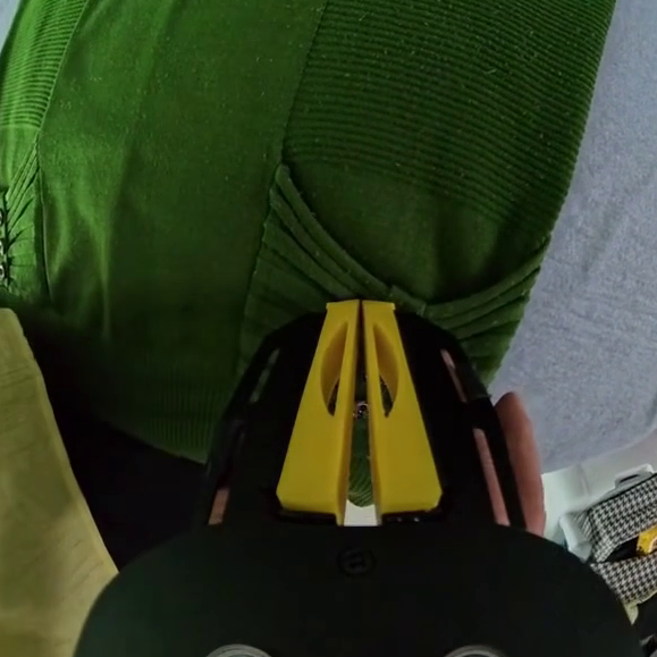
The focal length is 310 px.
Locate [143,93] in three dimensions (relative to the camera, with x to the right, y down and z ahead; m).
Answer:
(-0.115, -0.136, 0.138)

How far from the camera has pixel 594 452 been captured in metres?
0.192

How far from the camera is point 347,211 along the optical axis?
149 millimetres

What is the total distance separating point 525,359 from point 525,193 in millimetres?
100

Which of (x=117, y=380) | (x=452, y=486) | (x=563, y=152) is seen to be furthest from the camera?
(x=117, y=380)

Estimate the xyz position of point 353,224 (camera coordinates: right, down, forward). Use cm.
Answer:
(1.2, -5.2, 15.1)

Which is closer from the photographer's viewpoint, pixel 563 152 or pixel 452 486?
pixel 452 486

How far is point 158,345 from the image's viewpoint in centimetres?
20.4

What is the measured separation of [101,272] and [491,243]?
24.8 cm

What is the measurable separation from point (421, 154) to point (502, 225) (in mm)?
54

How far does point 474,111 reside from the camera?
119 millimetres

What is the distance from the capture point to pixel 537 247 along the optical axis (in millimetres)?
138

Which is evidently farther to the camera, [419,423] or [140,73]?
[140,73]

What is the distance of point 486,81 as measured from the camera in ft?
0.366

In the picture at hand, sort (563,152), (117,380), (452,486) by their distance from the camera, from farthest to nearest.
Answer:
(117,380) → (563,152) → (452,486)

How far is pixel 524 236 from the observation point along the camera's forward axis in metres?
0.138

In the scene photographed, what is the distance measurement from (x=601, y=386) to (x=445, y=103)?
21.2cm

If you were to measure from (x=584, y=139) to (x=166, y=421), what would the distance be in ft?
1.135

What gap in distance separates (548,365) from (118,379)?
0.319 meters

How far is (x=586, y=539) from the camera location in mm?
639

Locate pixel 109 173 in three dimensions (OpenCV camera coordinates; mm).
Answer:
(-142, -96, 160)

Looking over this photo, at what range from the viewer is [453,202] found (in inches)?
5.46
